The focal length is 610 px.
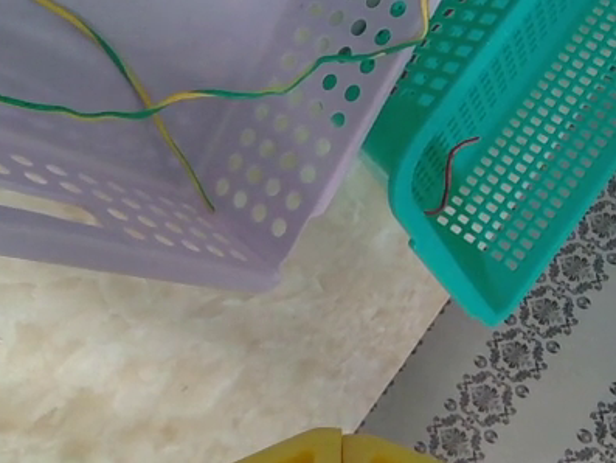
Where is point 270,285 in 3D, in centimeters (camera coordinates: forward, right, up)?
(29.1, -1.7, -2.5)

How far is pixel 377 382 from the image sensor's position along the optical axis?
63.0 cm

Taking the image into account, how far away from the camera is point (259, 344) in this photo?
0.456 metres

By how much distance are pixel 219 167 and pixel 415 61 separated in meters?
0.115

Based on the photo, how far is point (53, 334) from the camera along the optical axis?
1.075 ft

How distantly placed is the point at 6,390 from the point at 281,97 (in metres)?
0.209

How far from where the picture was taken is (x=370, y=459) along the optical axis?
0.080m

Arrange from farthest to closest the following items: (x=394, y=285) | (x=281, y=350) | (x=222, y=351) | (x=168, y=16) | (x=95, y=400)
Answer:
(x=394, y=285) → (x=281, y=350) → (x=222, y=351) → (x=95, y=400) → (x=168, y=16)

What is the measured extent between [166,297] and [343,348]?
0.222 metres

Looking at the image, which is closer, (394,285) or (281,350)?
(281,350)

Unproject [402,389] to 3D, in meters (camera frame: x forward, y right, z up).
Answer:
(0.722, 0.113, -0.188)

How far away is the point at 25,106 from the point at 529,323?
580mm

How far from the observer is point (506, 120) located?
0.518 metres

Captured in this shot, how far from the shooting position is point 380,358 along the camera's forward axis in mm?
609

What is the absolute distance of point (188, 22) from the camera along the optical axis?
0.952 feet

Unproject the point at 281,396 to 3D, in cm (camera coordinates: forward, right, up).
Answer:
(51.3, -2.2, -13.9)

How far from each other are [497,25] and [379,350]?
1.257 ft

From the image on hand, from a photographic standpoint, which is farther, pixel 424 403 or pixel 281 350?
pixel 424 403

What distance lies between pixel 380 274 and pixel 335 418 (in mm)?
171

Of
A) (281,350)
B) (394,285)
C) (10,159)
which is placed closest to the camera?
(10,159)

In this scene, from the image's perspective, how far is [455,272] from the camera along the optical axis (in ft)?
1.225

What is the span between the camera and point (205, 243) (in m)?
0.279

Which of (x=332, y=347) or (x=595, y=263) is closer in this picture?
(x=332, y=347)
